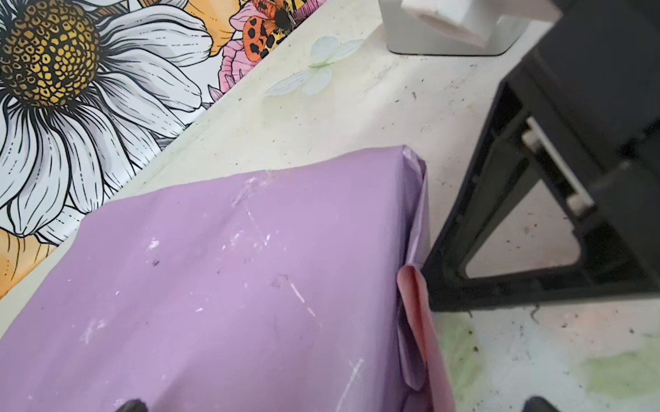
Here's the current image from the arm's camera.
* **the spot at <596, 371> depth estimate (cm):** 14.5
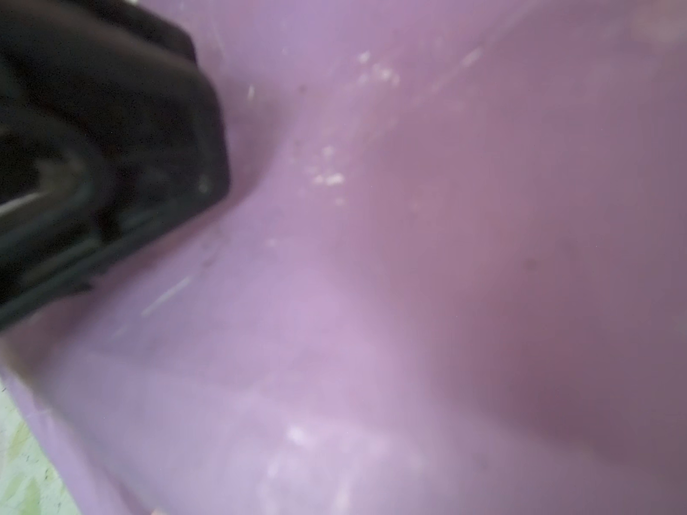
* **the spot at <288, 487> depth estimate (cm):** 6.6
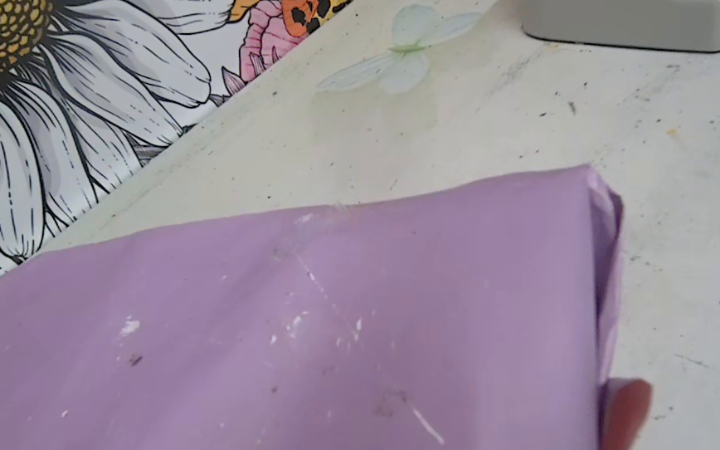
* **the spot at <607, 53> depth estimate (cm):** 29.6
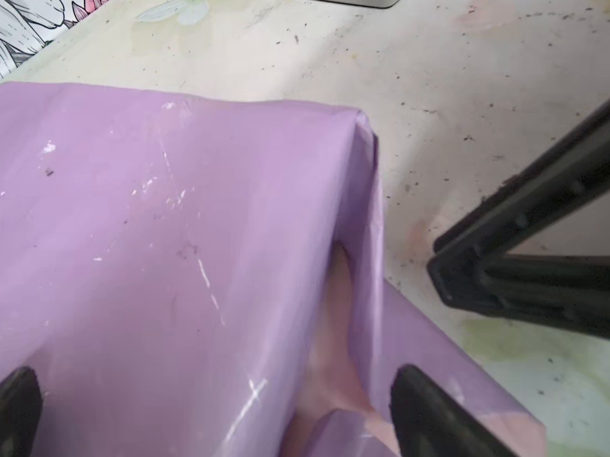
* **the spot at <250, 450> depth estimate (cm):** 9.1
